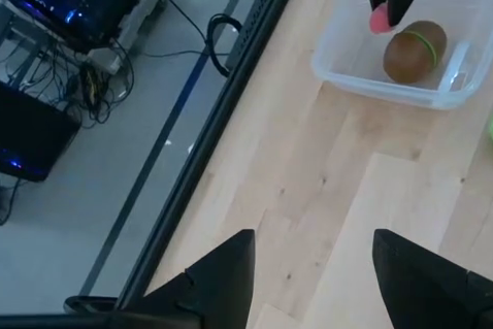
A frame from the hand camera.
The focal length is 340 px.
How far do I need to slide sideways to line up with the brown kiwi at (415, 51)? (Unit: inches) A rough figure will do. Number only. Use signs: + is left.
-5
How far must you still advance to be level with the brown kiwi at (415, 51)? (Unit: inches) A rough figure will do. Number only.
10
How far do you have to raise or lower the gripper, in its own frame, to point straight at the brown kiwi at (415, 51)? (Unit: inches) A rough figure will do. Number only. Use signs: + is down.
-3
